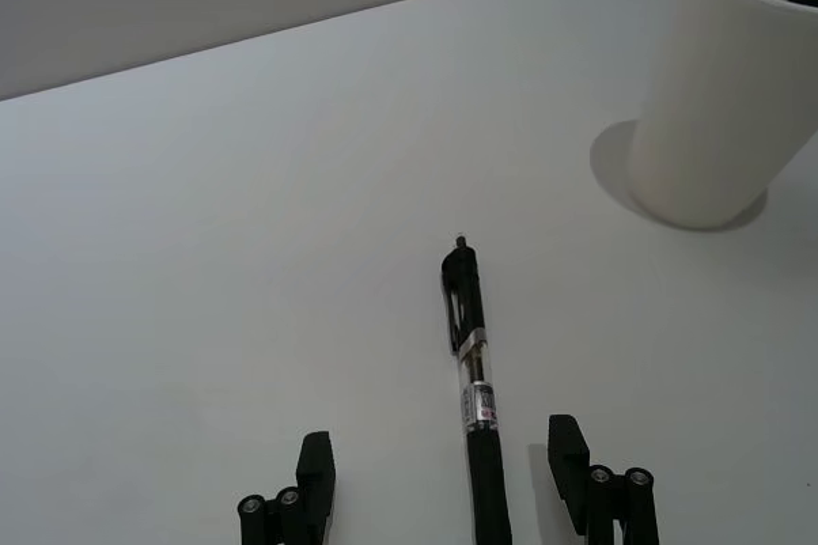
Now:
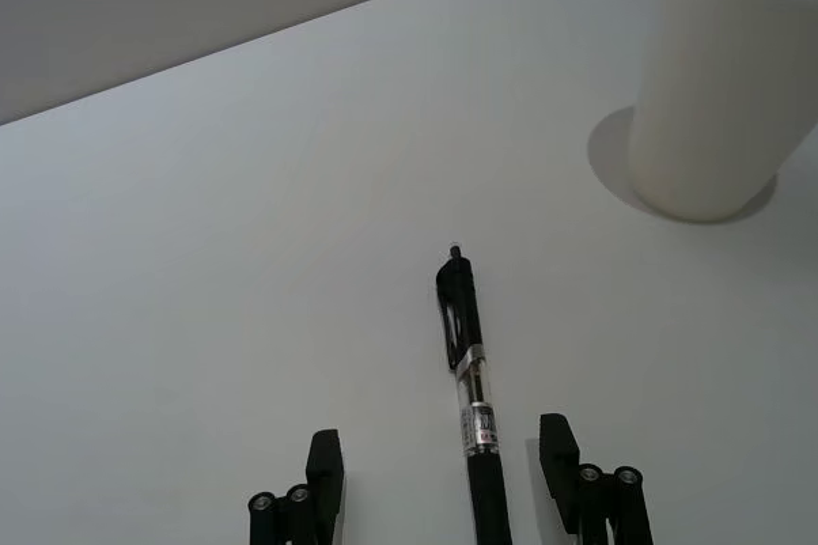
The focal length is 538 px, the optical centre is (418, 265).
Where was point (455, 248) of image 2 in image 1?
[461, 238]
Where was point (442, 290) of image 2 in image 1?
[447, 276]
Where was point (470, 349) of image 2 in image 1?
[473, 333]
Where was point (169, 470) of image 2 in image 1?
[171, 434]
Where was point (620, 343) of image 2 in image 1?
[616, 337]
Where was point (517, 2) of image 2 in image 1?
[527, 16]
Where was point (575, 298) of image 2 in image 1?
[574, 293]
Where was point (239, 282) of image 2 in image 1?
[248, 258]
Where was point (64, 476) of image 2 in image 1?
[66, 433]
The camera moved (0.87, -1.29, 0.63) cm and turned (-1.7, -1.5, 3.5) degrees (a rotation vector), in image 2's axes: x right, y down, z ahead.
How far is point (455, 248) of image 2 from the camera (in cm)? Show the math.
Match in image 1: (461, 238)
Lens distortion: small
With the camera's turn undone = (461, 238) rotated by (1.7, 1.5, -3.5) degrees = (473, 219)
Disparity in y = 219 − 248 = -29 px
Pixels from centre = 219 − 265 = -46 px
Depth = (focal length × move down − pixels from centre × move ahead) ÷ disparity = (538 × (-1.29) − (-46) × 0.63) ÷ (-29) = (-694.02 − (-28.98)) ÷ (-29) = -665.04 ÷ (-29) = 22.9 cm
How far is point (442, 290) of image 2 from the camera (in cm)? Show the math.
Match in image 1: (447, 276)
Lens distortion: small
With the camera's turn undone = (447, 276) rotated by (1.7, 1.5, -3.5) degrees = (461, 258)
Disparity in y = 258 − 290 = -32 px
Pixels from centre = 258 − 265 = -7 px
Depth = (focal length × move down − pixels from centre × move ahead) ÷ disparity = (538 × (-1.29) − (-7) × 0.63) ÷ (-32) = (-694.02 − (-4.41)) ÷ (-32) = -689.61 ÷ (-32) = 21.6 cm
